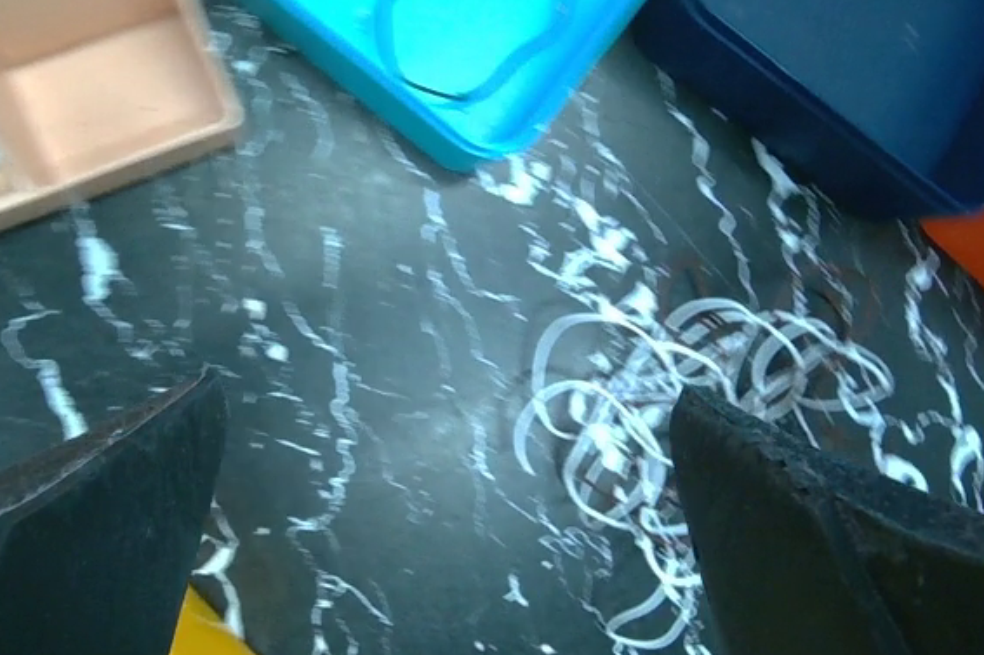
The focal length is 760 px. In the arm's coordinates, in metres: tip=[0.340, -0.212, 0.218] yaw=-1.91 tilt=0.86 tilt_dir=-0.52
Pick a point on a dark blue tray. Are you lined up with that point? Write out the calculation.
Dark blue tray: pixel (880, 6)
Where the gripper would land if lowered vertically: (358, 323)
Offset right in the image ≈ 0.266 m
Offset up in the image ≈ 0.162 m
Image right, in the arm's axes = (cos(yaw), sin(yaw)) = (cos(-1.91), sin(-1.91)) = (-0.333, -0.943)
Image up, in the arm's axes = (-sin(yaw), cos(yaw)) = (0.943, -0.333)
Move = offset right × image right + offset up × image up = 0.266 × (-0.333, -0.943) + 0.162 × (0.943, -0.333) = (0.064, -0.305) m
Target = tip + move = (0.340, -0.212) + (0.064, -0.305) = (0.404, -0.517) m
Distance to move = √(0.064² + (-0.305)²) = 0.312 m
Lined up (within 0.02 m)? 0.312 ≥ 0.02, so no
